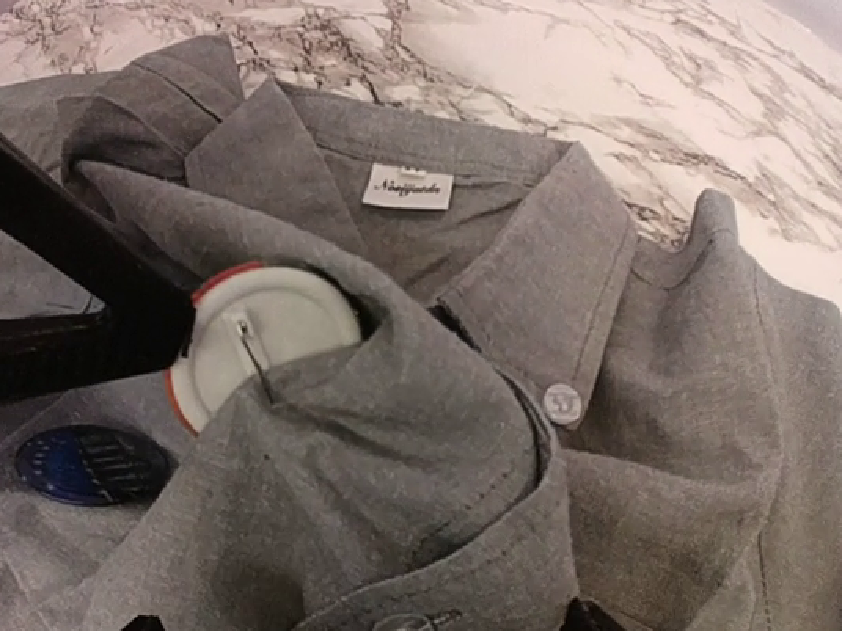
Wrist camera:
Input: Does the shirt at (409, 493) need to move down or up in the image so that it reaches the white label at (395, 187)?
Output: up
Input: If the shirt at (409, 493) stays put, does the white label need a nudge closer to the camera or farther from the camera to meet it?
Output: closer
